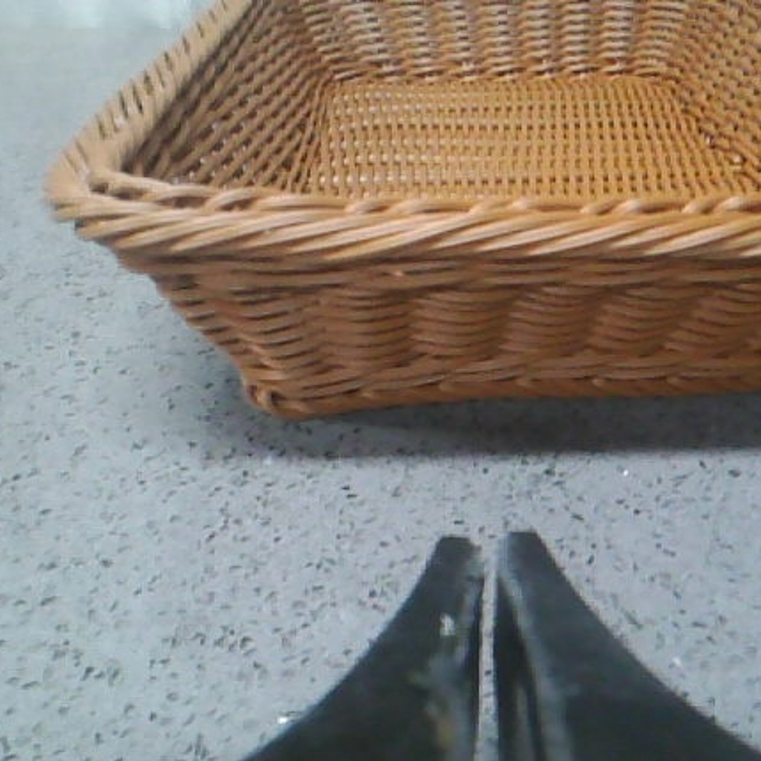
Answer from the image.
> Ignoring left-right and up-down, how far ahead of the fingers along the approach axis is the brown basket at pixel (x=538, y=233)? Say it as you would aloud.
eight centimetres
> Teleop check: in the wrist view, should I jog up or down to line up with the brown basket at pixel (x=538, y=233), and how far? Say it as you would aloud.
up by four centimetres
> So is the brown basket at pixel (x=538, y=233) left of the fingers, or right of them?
right
